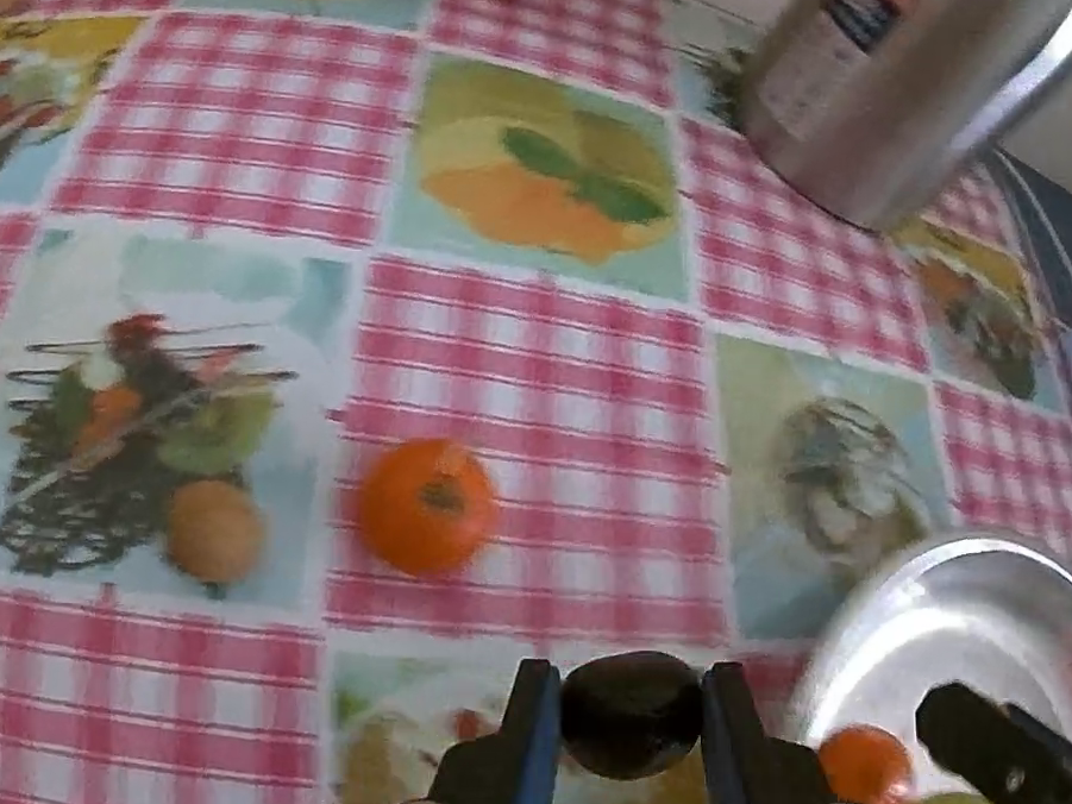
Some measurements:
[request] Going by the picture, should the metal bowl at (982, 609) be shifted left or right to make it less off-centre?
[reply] Left.
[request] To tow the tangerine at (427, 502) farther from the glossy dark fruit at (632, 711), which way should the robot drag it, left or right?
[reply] Left.
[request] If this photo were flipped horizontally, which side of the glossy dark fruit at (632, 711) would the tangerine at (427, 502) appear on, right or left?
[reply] Right.
